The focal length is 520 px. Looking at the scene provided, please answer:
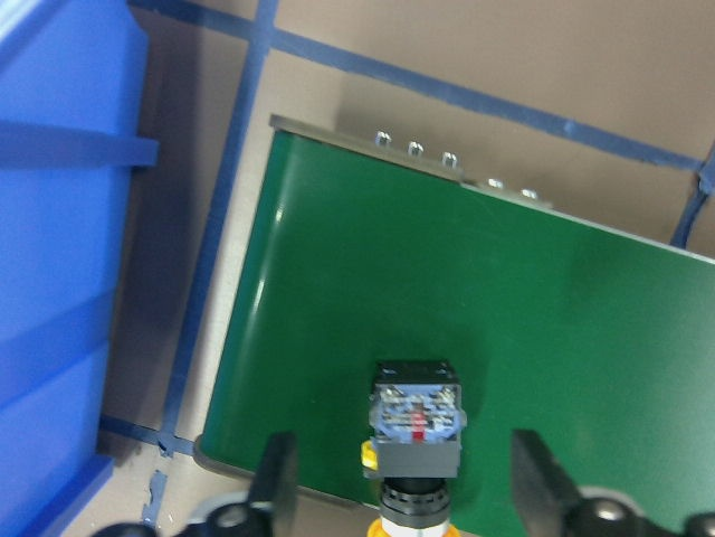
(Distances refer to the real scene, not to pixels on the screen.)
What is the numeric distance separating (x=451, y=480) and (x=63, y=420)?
0.19 m

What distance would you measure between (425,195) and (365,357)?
0.242 feet

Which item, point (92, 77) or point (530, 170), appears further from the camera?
point (530, 170)

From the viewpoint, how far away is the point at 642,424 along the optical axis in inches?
9.00

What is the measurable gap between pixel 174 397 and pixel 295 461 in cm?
19.6

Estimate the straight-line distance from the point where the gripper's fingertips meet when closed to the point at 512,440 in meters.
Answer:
0.04

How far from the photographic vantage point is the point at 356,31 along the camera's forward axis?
26.3cm

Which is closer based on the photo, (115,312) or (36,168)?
(36,168)

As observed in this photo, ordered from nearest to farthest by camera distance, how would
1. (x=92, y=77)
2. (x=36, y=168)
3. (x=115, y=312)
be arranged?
(x=36, y=168) < (x=92, y=77) < (x=115, y=312)

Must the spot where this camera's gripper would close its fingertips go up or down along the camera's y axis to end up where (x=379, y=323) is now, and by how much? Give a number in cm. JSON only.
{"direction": "up", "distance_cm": 3.5}

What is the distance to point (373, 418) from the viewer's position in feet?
0.68

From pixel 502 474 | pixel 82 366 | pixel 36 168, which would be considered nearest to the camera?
pixel 502 474

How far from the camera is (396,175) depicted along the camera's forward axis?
20.9 cm

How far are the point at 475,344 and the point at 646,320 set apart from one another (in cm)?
7.3

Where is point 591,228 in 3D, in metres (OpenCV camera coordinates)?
(0.094, -0.017, 0.212)

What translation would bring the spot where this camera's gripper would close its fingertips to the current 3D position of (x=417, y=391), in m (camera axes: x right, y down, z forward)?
(0.010, -0.010, 0.044)

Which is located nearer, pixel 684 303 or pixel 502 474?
pixel 502 474

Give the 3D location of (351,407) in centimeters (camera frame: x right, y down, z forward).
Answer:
(-0.4, 6.0, 22.9)

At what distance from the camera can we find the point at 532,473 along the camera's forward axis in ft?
0.40

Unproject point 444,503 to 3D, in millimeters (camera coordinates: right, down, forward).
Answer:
(35, 98, 217)

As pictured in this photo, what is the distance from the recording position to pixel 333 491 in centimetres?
23.6

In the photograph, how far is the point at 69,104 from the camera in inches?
7.72

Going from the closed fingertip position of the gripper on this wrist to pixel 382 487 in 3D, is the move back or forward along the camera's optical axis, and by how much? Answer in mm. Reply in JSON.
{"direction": "forward", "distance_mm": 63}

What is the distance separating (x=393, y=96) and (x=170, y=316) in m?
0.17

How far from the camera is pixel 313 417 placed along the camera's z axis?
22.9cm

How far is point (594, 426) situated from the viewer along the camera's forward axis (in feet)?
0.75

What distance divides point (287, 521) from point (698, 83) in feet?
0.93
